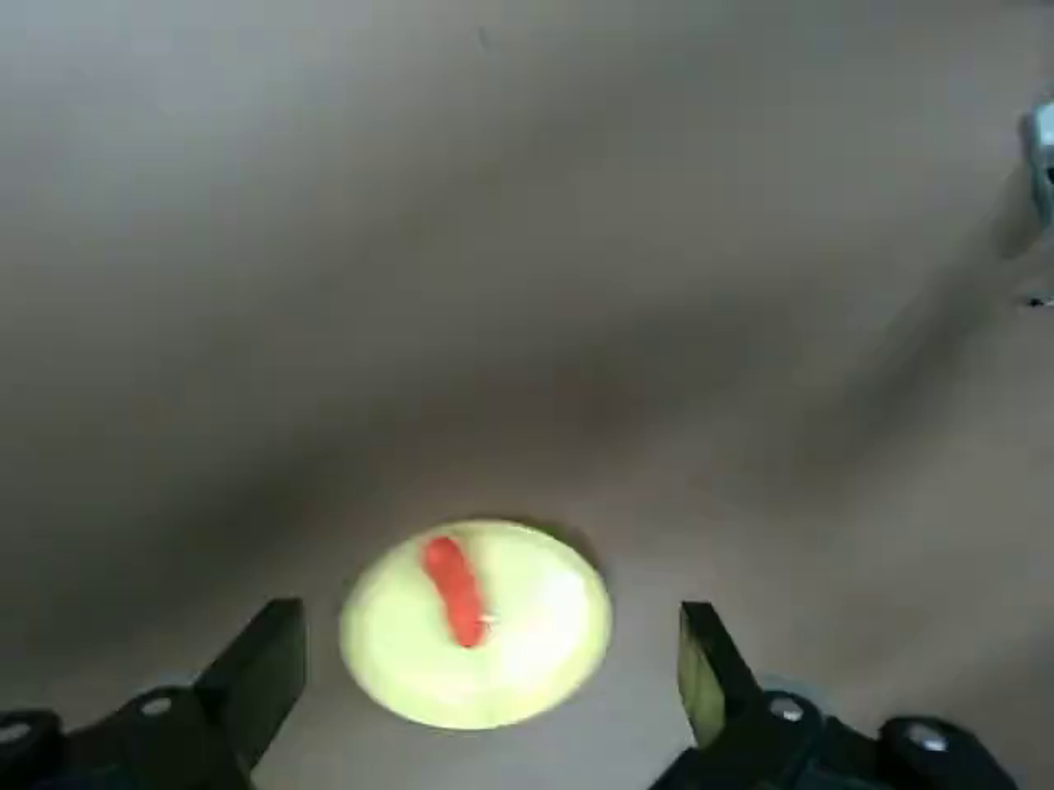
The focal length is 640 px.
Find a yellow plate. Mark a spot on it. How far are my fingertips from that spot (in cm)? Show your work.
Where the fingertips would meet: pixel (496, 611), depth ≈ 15.6 cm
Yellow plate: pixel (519, 650), depth ≈ 47.6 cm
Forward = object depth - fingertip depth = 47.6 - 15.6 = 32.0 cm
Right of the fingertips ≈ 0.1 cm
Down from the fingertips ≈ 13.4 cm
Straight-line distance = √(forward² + right² + down²) = √(32.0² + 0.1² + 13.4²) = 34.7 cm
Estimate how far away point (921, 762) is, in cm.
8.4
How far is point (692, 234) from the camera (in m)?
0.375
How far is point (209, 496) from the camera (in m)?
0.396
